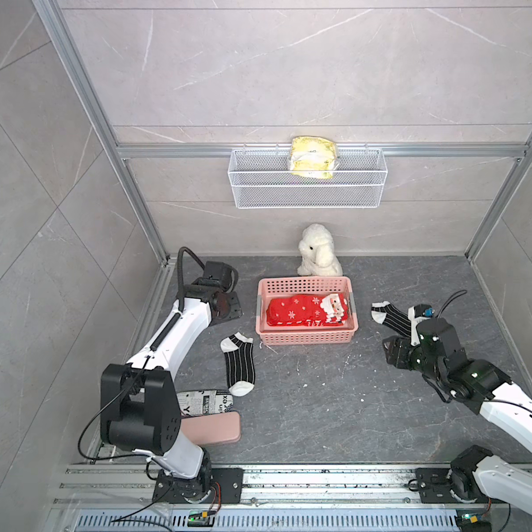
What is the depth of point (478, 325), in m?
1.041
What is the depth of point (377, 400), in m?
0.884
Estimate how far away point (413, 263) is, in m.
1.210
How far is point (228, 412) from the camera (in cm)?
84.3
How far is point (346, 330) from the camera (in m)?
0.925
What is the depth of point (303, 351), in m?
0.978
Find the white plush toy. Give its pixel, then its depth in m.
(315, 247), 0.993 m
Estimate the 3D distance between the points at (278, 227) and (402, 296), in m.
0.501
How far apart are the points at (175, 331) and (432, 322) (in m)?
0.474
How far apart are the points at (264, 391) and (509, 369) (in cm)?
71.0
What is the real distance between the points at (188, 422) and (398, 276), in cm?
82.2
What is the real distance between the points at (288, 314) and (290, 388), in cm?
22.3
